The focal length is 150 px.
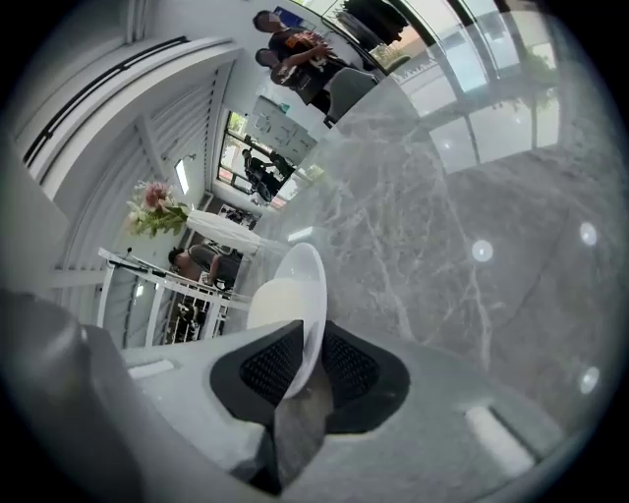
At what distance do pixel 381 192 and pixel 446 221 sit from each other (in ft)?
0.214

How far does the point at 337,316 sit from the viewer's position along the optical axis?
11.3 centimetres

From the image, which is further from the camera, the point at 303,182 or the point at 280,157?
the point at 280,157

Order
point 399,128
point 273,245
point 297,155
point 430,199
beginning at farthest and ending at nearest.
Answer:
point 297,155 → point 273,245 → point 399,128 → point 430,199

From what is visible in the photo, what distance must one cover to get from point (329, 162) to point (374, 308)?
24.6cm

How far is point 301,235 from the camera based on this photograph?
0.222 m

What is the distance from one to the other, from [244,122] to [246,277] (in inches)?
166.27

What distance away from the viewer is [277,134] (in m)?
2.327

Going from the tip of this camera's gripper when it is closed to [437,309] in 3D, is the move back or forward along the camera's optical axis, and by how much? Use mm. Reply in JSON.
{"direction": "back", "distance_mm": 45}

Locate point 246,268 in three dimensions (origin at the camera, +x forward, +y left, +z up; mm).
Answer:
(469, 219, -61)

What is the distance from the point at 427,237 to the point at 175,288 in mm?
1275

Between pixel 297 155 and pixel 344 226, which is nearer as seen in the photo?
pixel 344 226

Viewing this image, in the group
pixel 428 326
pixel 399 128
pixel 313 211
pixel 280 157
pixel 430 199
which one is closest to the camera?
pixel 428 326

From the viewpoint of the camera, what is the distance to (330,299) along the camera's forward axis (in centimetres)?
12.6

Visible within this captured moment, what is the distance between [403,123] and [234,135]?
472.6cm

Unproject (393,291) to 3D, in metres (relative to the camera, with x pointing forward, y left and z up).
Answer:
(0.085, -0.051, -0.026)

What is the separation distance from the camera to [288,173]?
3.355 meters

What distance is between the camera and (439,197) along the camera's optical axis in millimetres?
77

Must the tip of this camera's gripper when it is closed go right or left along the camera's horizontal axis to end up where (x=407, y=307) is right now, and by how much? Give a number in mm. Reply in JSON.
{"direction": "right", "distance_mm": 63}

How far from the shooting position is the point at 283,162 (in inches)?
128.08

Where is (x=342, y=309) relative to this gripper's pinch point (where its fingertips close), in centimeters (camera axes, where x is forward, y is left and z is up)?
(0.6, -3.1, 0.6)

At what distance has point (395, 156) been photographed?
120 mm

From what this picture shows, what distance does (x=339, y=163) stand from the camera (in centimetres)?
20.9

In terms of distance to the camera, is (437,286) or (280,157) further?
(280,157)

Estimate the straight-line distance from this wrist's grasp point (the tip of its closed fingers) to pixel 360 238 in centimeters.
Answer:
8.2

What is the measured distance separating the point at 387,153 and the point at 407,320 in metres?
0.155

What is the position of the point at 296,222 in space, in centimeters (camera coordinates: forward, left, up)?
(25.7, 2.8, 4.9)
